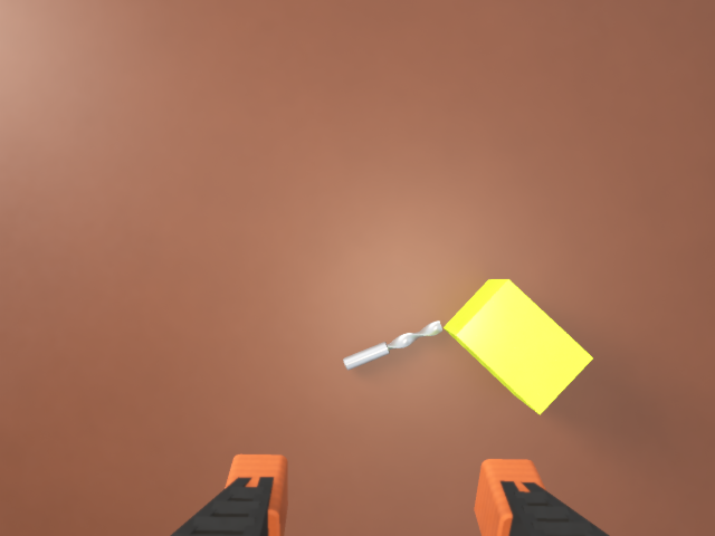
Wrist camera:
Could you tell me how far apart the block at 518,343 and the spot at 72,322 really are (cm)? 30.4
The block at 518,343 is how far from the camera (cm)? 30.8
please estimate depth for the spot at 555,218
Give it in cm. 36.2
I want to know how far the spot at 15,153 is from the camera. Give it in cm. 37.2
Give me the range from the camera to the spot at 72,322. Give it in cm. 36.7
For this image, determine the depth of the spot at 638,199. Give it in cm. 36.1
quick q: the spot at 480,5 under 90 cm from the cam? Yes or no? yes
